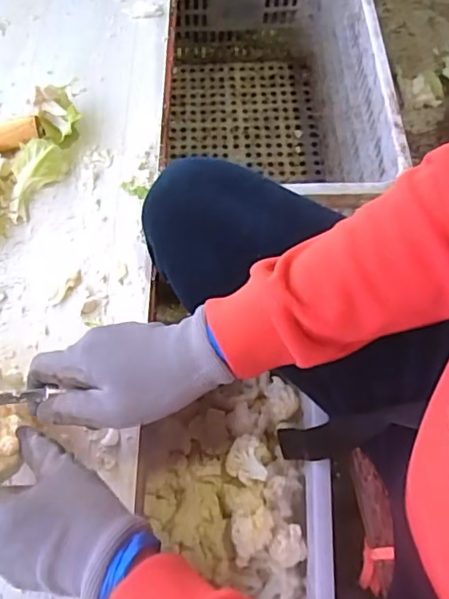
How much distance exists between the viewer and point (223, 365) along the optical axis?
38.3cm

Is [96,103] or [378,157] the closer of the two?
[96,103]

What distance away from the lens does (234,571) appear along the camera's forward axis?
58.2 cm

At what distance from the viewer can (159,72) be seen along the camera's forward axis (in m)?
0.656

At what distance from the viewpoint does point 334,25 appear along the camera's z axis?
92.9cm

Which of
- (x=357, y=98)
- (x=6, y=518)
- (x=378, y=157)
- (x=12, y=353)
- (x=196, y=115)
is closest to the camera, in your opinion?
(x=6, y=518)

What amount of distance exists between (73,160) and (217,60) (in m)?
0.623

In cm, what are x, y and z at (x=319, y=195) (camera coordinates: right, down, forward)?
(11.0, -12.6, 66.1)

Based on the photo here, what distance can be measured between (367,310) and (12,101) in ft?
1.615

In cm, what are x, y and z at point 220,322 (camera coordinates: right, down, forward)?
(-0.4, 1.4, 38.3)

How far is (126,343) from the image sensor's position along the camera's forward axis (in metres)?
0.401

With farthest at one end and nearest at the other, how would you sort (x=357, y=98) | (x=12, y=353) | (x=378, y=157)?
(x=357, y=98)
(x=378, y=157)
(x=12, y=353)

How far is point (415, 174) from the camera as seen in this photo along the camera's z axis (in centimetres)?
37.3

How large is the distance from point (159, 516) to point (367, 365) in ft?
1.038

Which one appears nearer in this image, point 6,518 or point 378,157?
point 6,518

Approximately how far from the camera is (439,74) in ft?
3.583

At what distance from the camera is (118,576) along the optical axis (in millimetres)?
338

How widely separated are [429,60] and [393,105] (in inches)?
20.77

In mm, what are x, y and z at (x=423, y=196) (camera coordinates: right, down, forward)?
(123, -66, 356)

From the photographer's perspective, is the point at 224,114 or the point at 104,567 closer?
the point at 104,567

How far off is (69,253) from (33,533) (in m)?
0.287

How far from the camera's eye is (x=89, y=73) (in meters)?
0.652

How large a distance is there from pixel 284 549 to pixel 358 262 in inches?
12.21
